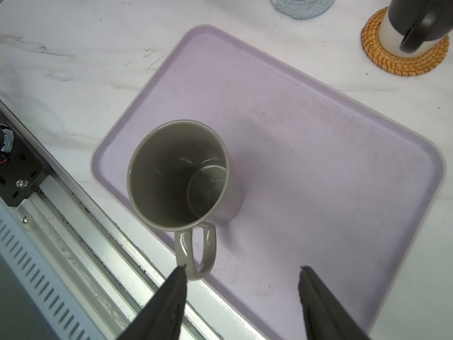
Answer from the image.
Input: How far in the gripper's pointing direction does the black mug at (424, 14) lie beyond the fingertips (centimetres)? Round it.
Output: 17 centimetres
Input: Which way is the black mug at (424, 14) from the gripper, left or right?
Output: Right
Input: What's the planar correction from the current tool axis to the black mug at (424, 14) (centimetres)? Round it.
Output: 17 centimetres to the right, 12 centimetres up
